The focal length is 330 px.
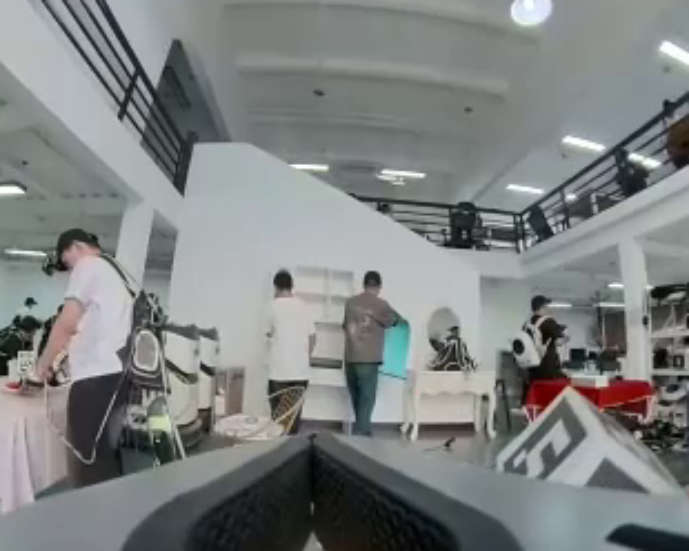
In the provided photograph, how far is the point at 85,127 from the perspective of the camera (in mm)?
1991

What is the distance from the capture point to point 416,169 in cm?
866.0

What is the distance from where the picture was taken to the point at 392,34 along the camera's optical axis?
5091mm

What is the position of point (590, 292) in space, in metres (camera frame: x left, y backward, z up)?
(-5.197, -6.325, -0.330)

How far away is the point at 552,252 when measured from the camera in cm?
534.9

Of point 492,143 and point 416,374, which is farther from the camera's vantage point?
point 492,143

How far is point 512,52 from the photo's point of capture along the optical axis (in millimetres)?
5199

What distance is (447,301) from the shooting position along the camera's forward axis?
4.183 m

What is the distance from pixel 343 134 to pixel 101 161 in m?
6.060

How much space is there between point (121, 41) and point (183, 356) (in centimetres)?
306.7

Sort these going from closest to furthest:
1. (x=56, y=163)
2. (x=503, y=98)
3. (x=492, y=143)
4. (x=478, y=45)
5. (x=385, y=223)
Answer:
(x=56, y=163)
(x=385, y=223)
(x=478, y=45)
(x=503, y=98)
(x=492, y=143)

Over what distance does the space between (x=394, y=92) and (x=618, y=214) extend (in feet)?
15.164

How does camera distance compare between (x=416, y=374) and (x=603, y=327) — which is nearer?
(x=416, y=374)

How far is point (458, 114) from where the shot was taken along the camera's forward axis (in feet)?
22.212

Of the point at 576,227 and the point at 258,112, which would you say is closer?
the point at 576,227

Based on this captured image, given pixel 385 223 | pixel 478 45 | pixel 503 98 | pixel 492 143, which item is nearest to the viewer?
pixel 385 223

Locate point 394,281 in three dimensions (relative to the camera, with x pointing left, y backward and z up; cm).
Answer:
(-61.9, -412.6, -6.7)

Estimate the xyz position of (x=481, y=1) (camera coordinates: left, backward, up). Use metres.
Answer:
(-2.273, -4.345, 4.367)

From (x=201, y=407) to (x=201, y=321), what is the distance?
1175mm

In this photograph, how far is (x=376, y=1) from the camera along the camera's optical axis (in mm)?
4482

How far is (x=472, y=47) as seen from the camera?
17.176 feet

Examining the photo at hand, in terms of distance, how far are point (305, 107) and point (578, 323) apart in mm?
7490

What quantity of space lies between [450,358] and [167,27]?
5433mm
